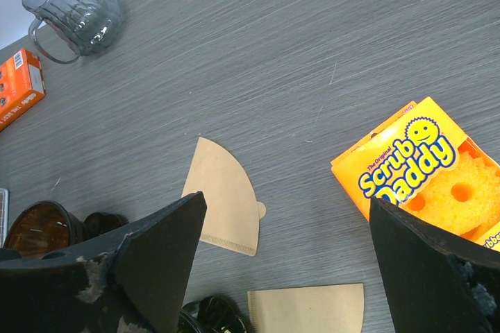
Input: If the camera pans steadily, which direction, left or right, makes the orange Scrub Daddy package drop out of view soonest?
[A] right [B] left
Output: [B] left
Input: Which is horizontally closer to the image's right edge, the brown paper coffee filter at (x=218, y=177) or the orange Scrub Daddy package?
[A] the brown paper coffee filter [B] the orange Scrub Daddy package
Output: [B] the orange Scrub Daddy package
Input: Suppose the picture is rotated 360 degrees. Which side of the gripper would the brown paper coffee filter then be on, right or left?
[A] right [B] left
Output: [B] left
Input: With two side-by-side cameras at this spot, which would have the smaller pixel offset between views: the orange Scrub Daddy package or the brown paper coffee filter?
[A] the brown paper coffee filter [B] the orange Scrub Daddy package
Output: [A] the brown paper coffee filter
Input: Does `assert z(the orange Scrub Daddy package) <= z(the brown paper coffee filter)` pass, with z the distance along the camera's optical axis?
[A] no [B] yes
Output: [B] yes
